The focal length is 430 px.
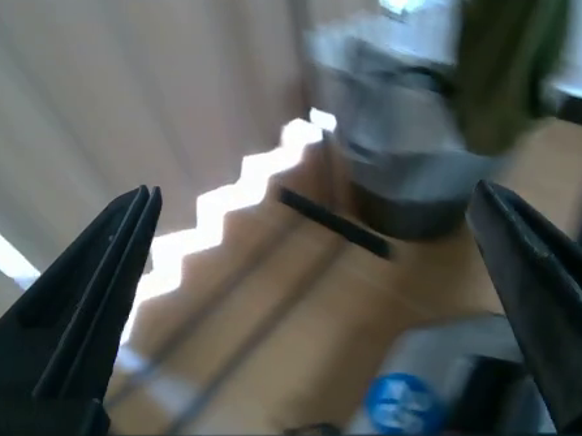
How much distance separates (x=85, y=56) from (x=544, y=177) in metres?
1.144

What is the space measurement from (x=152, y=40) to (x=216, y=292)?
54.9 centimetres

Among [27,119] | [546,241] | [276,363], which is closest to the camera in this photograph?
[546,241]

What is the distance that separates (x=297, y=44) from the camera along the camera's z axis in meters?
1.088

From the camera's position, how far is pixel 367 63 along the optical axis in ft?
2.180

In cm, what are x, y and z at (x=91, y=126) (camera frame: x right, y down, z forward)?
(-36.8, -16.9, 76.7)

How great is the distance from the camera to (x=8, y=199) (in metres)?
0.706

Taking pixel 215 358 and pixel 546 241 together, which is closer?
pixel 546 241

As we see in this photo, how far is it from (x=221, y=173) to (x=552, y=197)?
861mm

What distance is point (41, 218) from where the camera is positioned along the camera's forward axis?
0.767 m

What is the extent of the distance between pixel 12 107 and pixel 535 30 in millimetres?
790

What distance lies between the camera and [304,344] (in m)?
0.877

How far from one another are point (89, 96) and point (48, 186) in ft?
0.584

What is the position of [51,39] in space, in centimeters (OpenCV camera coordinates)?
(-38.2, -28.5, 65.6)

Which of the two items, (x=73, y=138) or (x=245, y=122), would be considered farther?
(x=245, y=122)

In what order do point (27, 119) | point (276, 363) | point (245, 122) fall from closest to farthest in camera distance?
point (27, 119)
point (276, 363)
point (245, 122)

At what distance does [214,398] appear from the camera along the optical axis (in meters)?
0.825

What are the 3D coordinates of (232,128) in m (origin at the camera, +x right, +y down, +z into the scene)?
(-0.144, -0.220, 1.030)

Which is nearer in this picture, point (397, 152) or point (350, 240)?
point (397, 152)

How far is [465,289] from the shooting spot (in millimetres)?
939

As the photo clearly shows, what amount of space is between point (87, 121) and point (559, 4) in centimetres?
77.0

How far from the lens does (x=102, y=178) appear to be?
824mm

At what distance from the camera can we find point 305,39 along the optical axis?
1.099 metres
